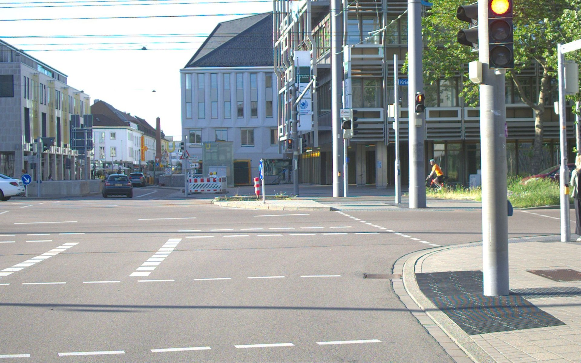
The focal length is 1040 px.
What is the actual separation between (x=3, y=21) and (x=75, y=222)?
1363cm

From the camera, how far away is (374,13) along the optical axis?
66.5m

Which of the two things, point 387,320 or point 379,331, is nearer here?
point 379,331

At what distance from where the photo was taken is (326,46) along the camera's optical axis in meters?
67.0

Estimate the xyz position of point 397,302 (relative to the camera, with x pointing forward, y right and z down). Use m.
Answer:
(11.24, 1.18, 1.35)

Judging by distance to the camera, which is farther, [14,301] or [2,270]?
[2,270]

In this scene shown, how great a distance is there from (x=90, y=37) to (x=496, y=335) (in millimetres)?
26703

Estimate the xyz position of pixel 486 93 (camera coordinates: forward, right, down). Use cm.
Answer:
(6246, 1191, -504)

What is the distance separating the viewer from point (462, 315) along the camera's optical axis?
10133 mm

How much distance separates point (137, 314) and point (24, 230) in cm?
1333

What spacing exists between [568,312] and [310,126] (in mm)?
56838

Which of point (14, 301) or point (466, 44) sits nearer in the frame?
point (14, 301)

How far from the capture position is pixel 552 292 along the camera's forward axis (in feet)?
38.2

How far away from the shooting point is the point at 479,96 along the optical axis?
62.3 metres

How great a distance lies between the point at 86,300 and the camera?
1124cm

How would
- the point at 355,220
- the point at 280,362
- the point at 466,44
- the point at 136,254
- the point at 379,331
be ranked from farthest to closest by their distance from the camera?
1. the point at 466,44
2. the point at 355,220
3. the point at 136,254
4. the point at 379,331
5. the point at 280,362

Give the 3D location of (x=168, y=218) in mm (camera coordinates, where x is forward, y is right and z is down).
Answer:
(26121, -3028, 1025)

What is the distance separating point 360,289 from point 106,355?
15.8ft

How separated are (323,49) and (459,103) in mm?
9539

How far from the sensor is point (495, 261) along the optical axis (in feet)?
50.0

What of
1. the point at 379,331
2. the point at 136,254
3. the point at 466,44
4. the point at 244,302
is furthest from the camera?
the point at 466,44

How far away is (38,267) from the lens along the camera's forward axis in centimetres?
1499

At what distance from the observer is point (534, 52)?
56.2 metres
